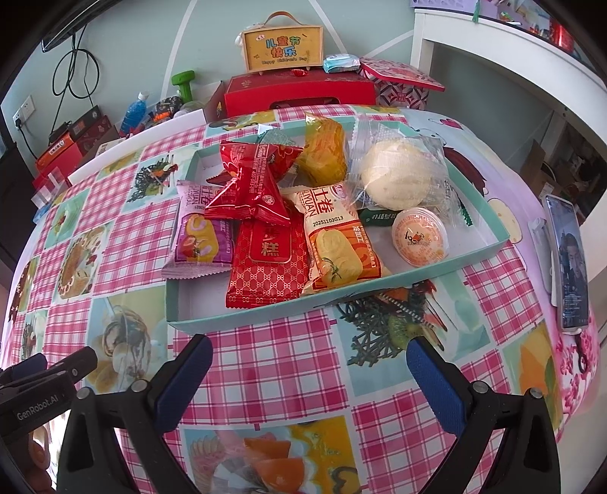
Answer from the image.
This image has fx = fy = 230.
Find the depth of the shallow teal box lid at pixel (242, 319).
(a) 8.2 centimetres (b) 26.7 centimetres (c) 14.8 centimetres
c

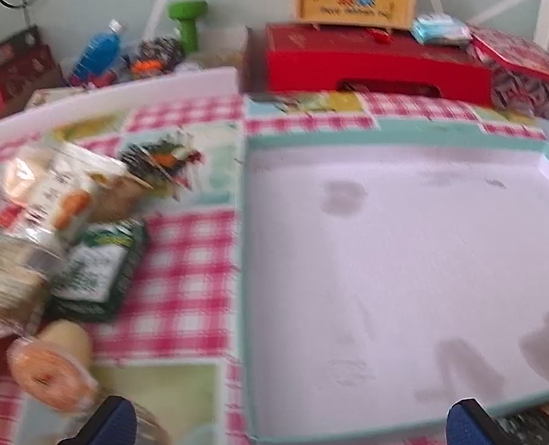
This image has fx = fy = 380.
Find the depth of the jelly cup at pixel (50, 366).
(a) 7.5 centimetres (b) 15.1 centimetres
b

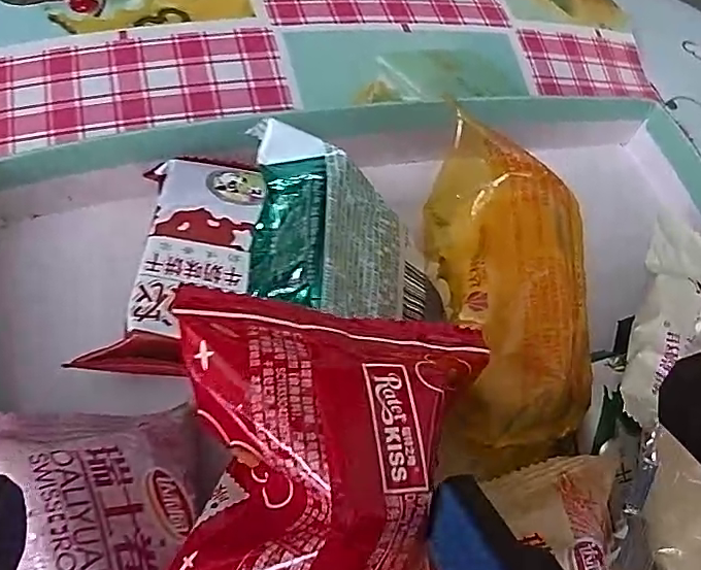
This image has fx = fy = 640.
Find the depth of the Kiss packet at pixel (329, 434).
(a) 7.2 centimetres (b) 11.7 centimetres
b

